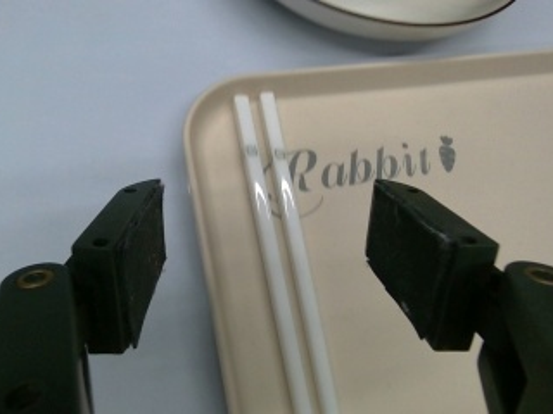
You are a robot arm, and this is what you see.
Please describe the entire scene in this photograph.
A pair of white chopsticks lies on a beige tray with rounded corners, which is printed with the word "Rabbit" and a small carrot design. Part of a pale dish with a dark rim is visible at the top of the picture. The two black jaws of a gripper extend into view from the left and right sides.

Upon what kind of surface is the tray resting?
The tray is resting on a plain, pale bluish-grey surface.

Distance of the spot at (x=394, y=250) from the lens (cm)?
9.5 cm

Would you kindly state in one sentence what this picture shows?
The picture shows a gripper positioned above a beige tray holding two slender white chopsticks, with part of a dark-rimmed dish visible nearby.

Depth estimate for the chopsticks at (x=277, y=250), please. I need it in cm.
15.3 cm

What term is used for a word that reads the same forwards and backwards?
Such a word is called a palindrome.

